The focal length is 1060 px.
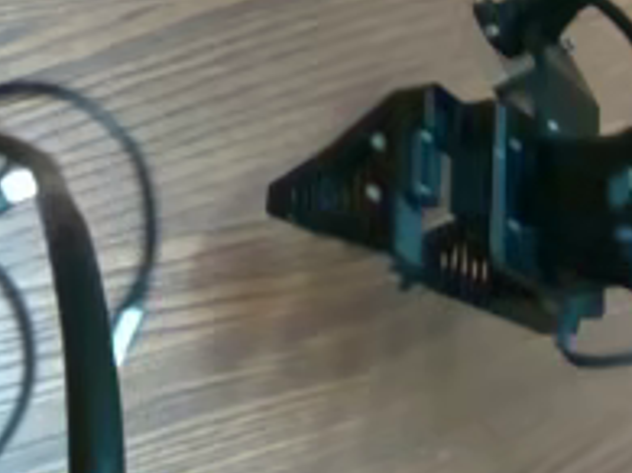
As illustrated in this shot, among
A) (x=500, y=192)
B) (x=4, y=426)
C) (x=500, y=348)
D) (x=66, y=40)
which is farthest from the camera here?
(x=500, y=348)

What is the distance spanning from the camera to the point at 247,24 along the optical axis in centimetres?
56.8

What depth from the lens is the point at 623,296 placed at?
2.127ft

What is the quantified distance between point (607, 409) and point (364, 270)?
0.531 feet

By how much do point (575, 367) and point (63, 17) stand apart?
332 mm

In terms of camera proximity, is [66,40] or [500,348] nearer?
[66,40]

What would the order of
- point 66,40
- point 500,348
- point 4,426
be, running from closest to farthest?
1. point 4,426
2. point 66,40
3. point 500,348

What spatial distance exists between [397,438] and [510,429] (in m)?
0.070

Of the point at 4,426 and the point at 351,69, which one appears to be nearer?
the point at 4,426

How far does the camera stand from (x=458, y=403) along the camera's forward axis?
1.866ft

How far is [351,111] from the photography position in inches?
23.13

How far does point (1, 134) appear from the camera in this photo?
1.563 ft

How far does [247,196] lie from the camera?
1.770ft

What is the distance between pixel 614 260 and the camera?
41.1 cm

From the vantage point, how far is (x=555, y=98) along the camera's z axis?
0.465 meters

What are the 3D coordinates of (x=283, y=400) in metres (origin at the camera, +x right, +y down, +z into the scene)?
(-0.017, 0.078, 0.519)

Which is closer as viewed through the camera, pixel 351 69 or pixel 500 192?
pixel 500 192

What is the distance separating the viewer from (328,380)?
535 mm

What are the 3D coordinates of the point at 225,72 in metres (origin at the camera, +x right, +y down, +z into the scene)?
(-0.048, -0.086, 0.552)

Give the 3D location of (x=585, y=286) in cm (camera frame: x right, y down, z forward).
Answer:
(10.0, 1.9, 43.3)

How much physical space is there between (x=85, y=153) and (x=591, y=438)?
313mm

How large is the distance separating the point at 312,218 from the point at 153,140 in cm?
11.4

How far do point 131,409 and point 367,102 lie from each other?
0.732 ft
